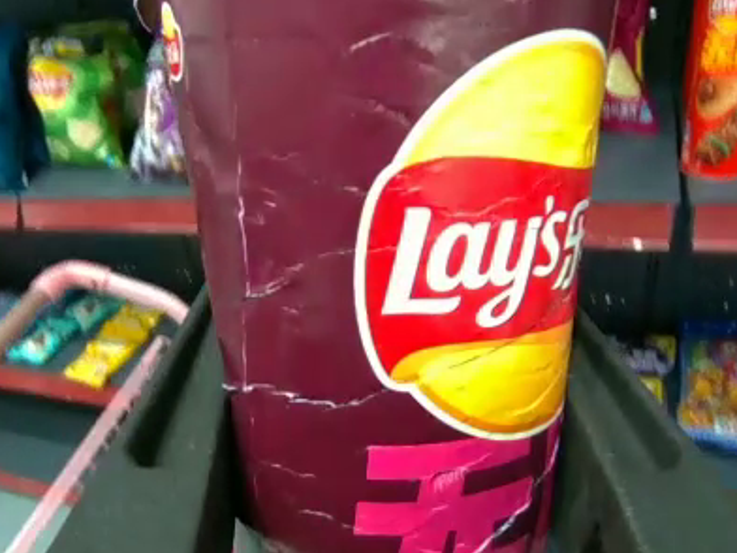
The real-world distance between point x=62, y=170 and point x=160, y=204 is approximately 287 millimetres.
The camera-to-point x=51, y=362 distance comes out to 1177 millimetres.
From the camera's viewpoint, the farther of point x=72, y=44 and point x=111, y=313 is point x=111, y=313.
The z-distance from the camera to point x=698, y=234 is 548 millimetres.
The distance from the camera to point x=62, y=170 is 947 millimetres.
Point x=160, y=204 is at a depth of 776 millimetres.
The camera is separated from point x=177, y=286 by 1259 millimetres.
